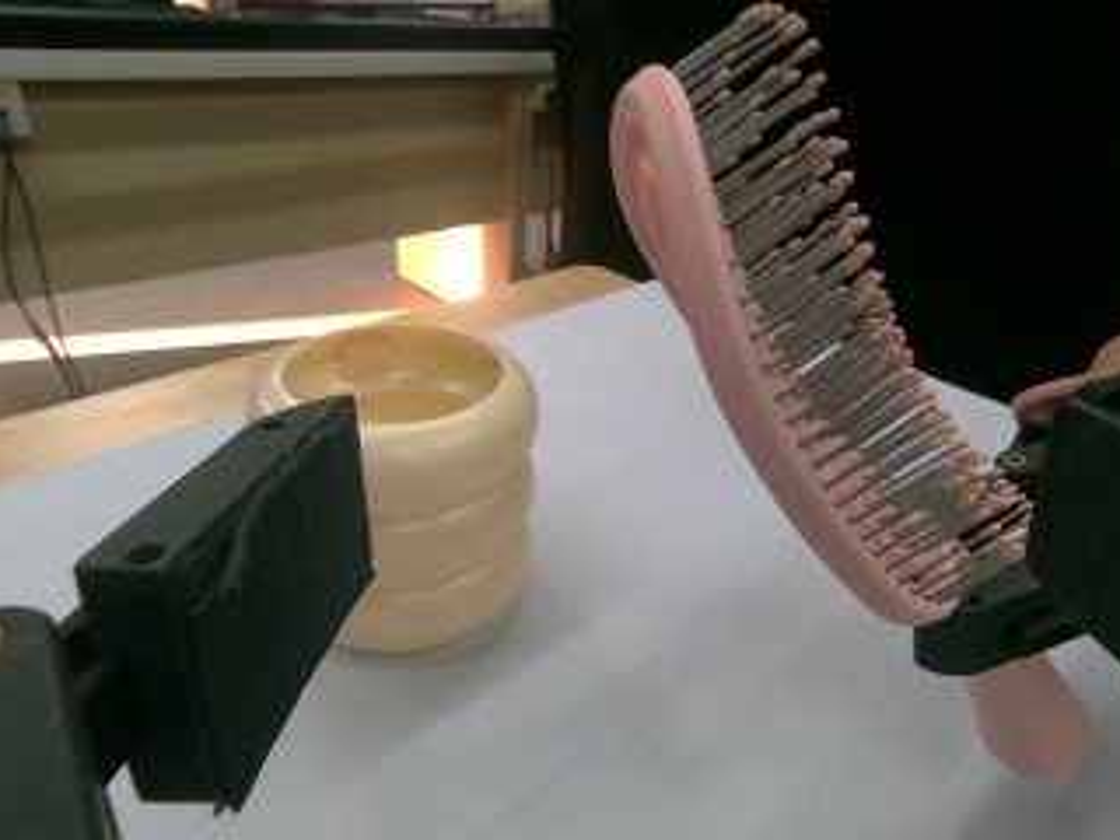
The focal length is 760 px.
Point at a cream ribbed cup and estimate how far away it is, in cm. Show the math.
Position in the image: (442, 390)
Opposite edges: (361, 327), (481, 633)
Span in pixels = sqrt((481 - 361)**2 + (633 - 327)**2) = 329 px
Actual span ~ 13.2 cm
Distance from the camera = focal length * actual span / span in pixels = 760 * 13.2 / 329 = 30.5 cm
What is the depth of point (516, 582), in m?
0.31
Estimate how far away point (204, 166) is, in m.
1.40
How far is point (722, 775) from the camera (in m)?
0.26
